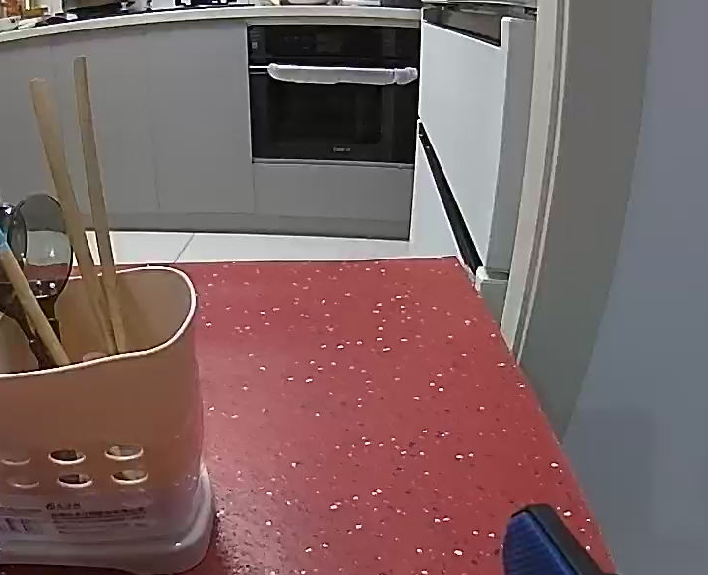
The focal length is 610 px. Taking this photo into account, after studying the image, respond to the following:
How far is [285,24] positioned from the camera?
1768mm

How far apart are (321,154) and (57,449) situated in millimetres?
1816

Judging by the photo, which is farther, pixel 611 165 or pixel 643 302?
pixel 643 302

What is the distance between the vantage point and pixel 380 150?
195.3 cm

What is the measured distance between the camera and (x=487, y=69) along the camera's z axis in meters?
0.641

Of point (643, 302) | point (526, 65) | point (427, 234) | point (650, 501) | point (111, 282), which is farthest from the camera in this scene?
point (427, 234)

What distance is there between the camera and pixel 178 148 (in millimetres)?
1949

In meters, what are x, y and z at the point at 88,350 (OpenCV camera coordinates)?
(-0.127, 0.029, 0.271)

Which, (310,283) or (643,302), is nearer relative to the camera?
(643,302)

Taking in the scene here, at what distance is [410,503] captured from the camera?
32.1 cm

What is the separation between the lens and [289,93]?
1868mm

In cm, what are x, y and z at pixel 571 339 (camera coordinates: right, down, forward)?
(19.1, 4.2, 50.3)

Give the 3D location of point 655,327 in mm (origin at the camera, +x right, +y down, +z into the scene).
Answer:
(273, 30, 496)

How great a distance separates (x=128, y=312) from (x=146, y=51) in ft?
5.913

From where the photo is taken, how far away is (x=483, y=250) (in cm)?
66.0

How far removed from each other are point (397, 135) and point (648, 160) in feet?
5.091

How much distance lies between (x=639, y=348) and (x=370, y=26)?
1542 millimetres

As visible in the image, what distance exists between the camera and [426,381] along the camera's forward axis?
1.396ft

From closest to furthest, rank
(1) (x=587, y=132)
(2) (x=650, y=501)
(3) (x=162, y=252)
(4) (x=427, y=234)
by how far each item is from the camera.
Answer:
(1) (x=587, y=132) → (2) (x=650, y=501) → (4) (x=427, y=234) → (3) (x=162, y=252)

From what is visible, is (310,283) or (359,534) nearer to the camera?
(359,534)

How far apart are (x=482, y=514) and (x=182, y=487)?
166mm

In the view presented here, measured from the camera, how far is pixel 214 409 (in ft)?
1.266

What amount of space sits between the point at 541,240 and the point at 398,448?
0.705 feet
